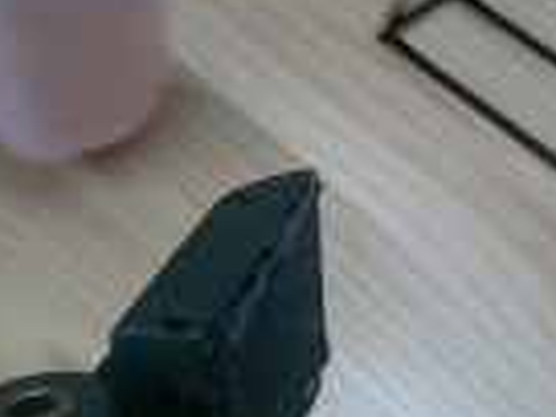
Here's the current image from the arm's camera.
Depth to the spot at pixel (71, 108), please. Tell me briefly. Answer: Around 10.8 inches.
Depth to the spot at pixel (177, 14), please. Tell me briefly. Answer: Around 12.7 inches.
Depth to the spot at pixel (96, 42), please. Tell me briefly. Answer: Around 10.2 inches.
